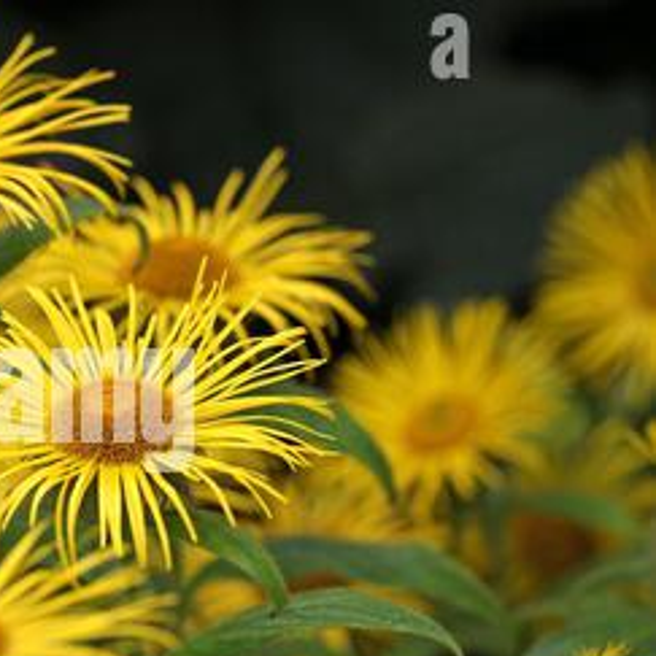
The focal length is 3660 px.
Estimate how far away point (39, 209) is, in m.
0.657
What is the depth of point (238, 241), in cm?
73.7
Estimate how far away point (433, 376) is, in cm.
86.2
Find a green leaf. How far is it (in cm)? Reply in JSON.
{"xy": [311, 622], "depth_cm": 64.2}
